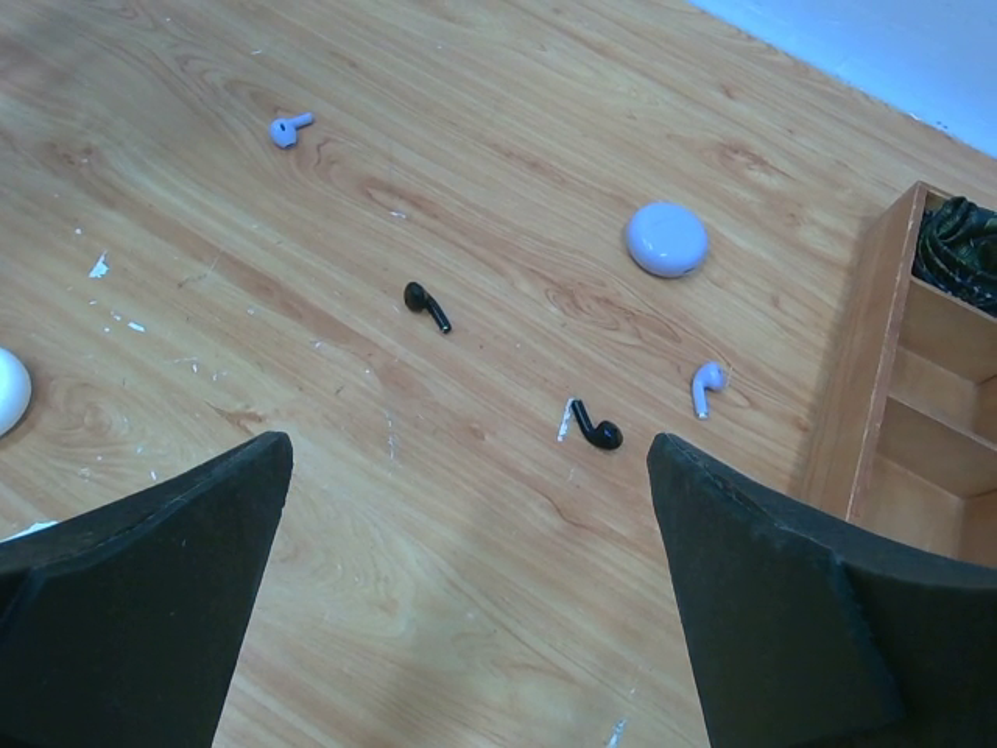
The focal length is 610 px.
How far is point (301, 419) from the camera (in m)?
0.29
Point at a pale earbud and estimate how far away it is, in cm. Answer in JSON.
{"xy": [711, 377], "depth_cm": 33.0}
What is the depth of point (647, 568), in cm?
28.5
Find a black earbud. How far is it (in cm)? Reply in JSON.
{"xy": [608, 437], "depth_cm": 30.3}
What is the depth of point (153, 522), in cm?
9.1
